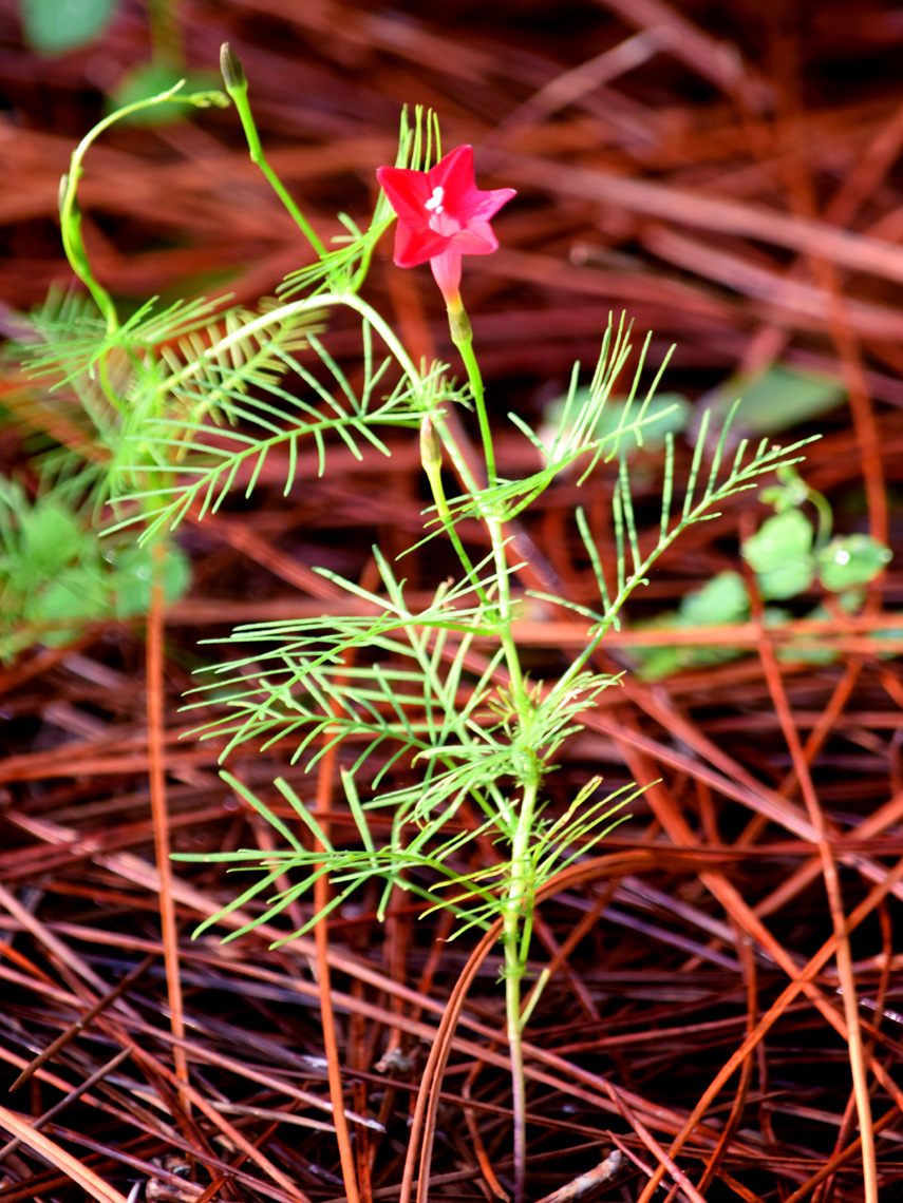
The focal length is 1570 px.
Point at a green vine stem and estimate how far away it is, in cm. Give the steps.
Position in the image: (256, 146)
Edges: (220, 52), (318, 256)
Size in the image = √((318 − 220)² + (256 − 52)²) = 226 px
True size ≈ 3.3 cm
Depth = focal length × true size / size in the image = 1570 × 3.3 / 226 = 22.9 cm
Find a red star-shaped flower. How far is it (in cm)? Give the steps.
Position in the image: (441, 216)
Edges: (436, 164), (455, 306)
Size in the image = √((455 − 436)² + (306 − 164)²) = 143 px
True size ≈ 1.9 cm
Depth = focal length × true size / size in the image = 1570 × 1.9 / 143 = 20.9 cm
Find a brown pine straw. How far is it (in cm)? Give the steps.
Position in the image: (835, 909)
Edges: (754, 600), (875, 1202)
Size in the image = √((875 − 754)² + (1202 − 600)²) = 614 px
True size ≈ 10.7 cm
Depth = focal length × true size / size in the image = 1570 × 10.7 / 614 = 27.4 cm
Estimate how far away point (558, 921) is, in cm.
29.3
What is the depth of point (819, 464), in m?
0.41
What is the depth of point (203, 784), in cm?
31.7
